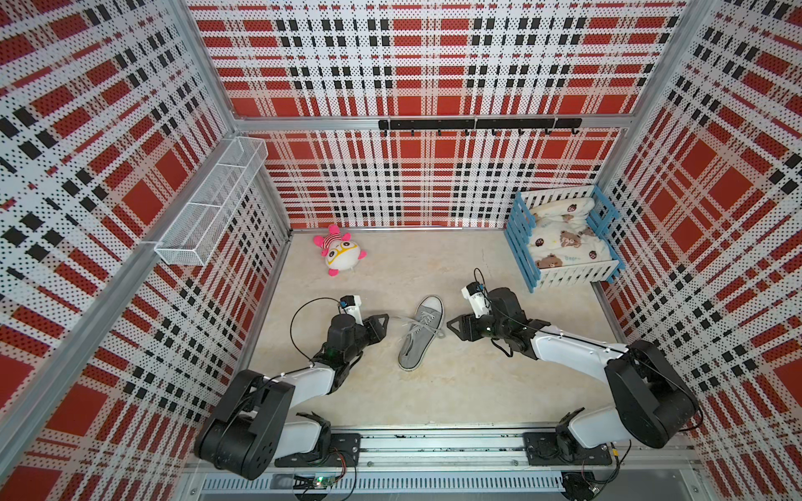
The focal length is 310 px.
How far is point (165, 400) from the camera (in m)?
0.68
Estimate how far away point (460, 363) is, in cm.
89.8
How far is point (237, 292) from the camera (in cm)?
95.7
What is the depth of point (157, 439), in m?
0.66
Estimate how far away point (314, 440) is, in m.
0.63
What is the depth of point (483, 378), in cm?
86.7
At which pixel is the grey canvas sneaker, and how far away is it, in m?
(430, 315), 0.944 m
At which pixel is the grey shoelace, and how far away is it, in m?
(425, 319), 0.929 m
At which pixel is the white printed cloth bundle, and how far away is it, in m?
(561, 234), 1.064 m
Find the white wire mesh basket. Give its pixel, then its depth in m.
(186, 242), 0.689 m
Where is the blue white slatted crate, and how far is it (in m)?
(550, 278), 1.021 m
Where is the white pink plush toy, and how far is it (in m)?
(340, 252), 1.060 m
